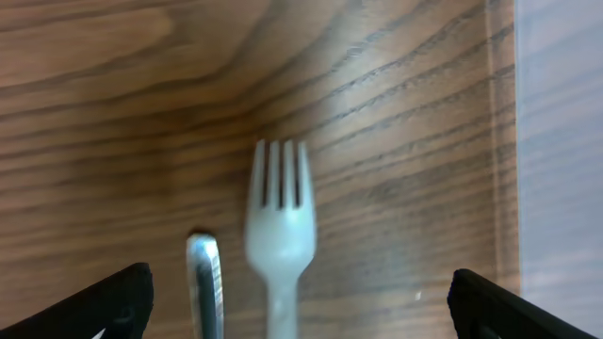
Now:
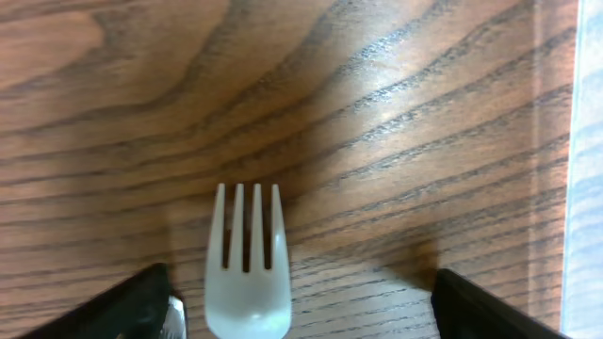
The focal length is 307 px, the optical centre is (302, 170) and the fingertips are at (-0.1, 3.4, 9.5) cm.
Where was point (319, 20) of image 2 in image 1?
[337, 15]
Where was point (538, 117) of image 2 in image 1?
[498, 87]
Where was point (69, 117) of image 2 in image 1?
[141, 88]
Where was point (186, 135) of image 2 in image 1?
[232, 102]
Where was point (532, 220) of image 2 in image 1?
[495, 168]
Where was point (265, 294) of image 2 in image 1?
[295, 229]
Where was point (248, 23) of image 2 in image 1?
[285, 16]
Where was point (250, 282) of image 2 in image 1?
[283, 218]
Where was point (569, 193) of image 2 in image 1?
[518, 148]
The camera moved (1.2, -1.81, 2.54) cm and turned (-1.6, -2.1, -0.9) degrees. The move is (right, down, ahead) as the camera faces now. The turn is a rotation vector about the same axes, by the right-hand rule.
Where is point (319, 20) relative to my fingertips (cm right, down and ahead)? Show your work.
Same point in image 1: (337, 15)
Lens distortion: small
Without the rotation = (337, 15) rotated by (1.6, 2.1, 0.9) degrees = (352, 4)
Parallax in x = 352 - 319 = 33 px
Pixels from centre = 352 - 302 = 50 px
Depth = (focal length · move right - pixels from centre · move ahead) / parallax = (307 · 1.2 - 50 · 2.54) / 33 = (368.4 - 127) / 33 = 241.4 / 33 = 7.3 cm
Right of the camera = (x - centre x) · depth / focal length = (319 - 302) · 7.3 / 307 = 0.4 cm
Down from the camera = (y - centre y) · depth / focal length = (20 - 170) · 7.3 / 307 = -3.6 cm
Offset = (right, down, depth) - fingertips = (0.4, -3.6, 7.3) - (-0.1, 3.4, 9.5) = (0.5, -7.0, -2.2) cm
Between the fingers? no
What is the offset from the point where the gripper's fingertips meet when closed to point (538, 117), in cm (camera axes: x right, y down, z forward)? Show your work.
Same point in image 1: (498, 87)
Lens distortion: small
Without the rotation = (498, 87) rotated by (1.6, 2.1, 0.9) degrees = (517, 79)
Parallax in y = 79 - 117 = -38 px
Pixels from centre = 79 - 170 = -91 px
Depth = (focal length · move down - pixels from centre · move ahead) / parallax = (307 · (-1.81) - (-91) · 2.54) / (-38) = (-555.67 - (-231.14)) / (-38) = -324.53 / (-38) = 8.5 cm
Right of the camera = (x - centre x) · depth / focal length = (538 - 302) · 8.5 / 307 = 6.5 cm
Down from the camera = (y - centre y) · depth / focal length = (117 - 170) · 8.5 / 307 = -1.5 cm
Offset = (right, down, depth) - fingertips = (6.5, -1.5, 8.5) - (-0.1, 3.4, 9.5) = (6.6, -4.9, -1.0) cm
Between the fingers? no
